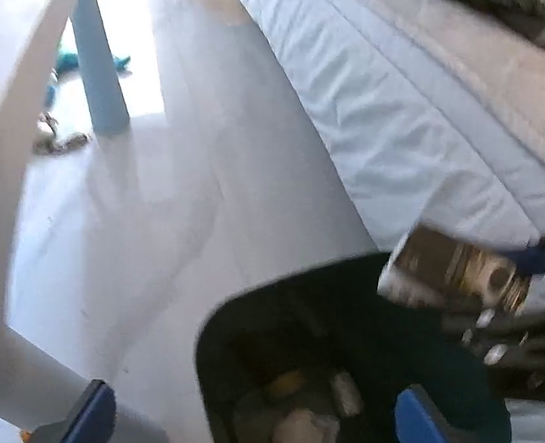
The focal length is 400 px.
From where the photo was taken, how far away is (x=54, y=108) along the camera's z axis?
84.9 cm

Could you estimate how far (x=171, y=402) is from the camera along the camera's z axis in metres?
0.498

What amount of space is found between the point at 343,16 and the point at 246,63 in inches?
23.22

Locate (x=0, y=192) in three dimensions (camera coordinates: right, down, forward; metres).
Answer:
(-0.125, -0.018, 0.155)

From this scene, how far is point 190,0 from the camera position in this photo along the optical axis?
1267 mm

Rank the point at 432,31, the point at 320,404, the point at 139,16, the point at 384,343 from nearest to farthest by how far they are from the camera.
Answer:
1. the point at 432,31
2. the point at 384,343
3. the point at 320,404
4. the point at 139,16

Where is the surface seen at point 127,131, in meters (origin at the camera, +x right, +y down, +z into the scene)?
(-0.306, -0.201, 0.815)

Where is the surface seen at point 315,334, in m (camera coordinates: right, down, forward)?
(0.050, 0.126, 0.440)

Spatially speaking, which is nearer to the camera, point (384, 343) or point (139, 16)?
point (384, 343)

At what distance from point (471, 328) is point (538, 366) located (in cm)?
4.8

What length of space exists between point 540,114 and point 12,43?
377 millimetres

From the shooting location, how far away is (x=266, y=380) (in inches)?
19.59

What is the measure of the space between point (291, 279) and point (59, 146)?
0.689m

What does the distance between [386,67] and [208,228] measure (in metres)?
0.407

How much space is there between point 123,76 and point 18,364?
3.060 ft

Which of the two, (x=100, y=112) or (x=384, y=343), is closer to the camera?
(x=384, y=343)

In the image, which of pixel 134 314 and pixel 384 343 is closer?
pixel 384 343

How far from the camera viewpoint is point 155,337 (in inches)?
21.80

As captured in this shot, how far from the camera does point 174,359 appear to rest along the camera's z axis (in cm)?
53.7

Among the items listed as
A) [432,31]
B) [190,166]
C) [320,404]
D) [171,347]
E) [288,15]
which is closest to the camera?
[432,31]

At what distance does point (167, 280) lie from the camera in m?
0.612

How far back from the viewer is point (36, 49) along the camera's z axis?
0.218 m

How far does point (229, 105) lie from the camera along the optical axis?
88.7 cm
